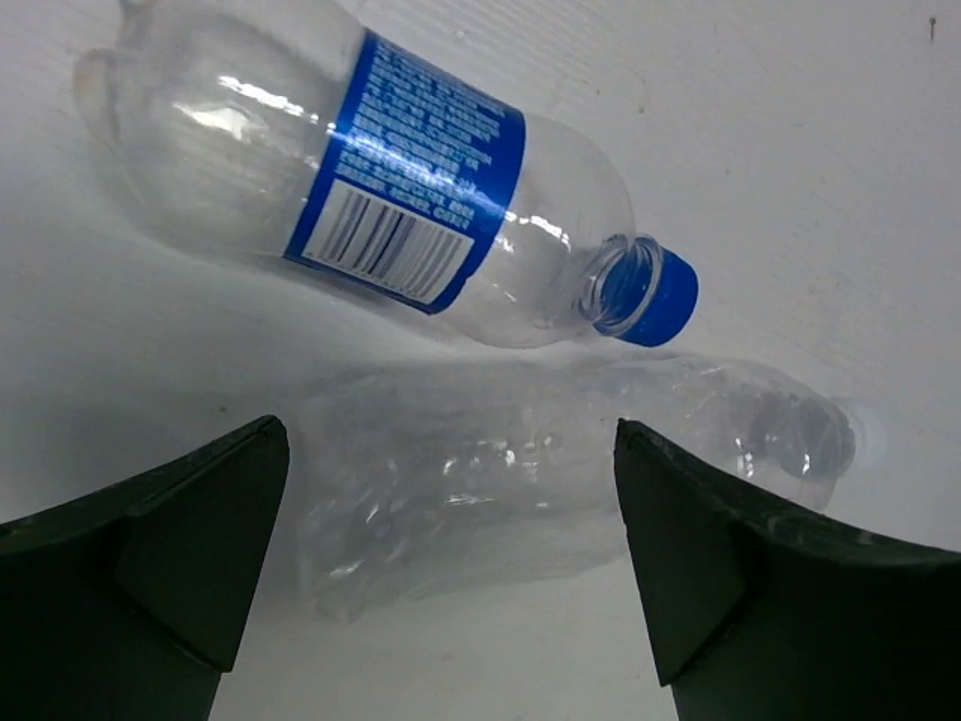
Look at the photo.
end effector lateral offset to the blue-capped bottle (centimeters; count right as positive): -1.9
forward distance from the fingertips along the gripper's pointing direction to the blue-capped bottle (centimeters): 2.6
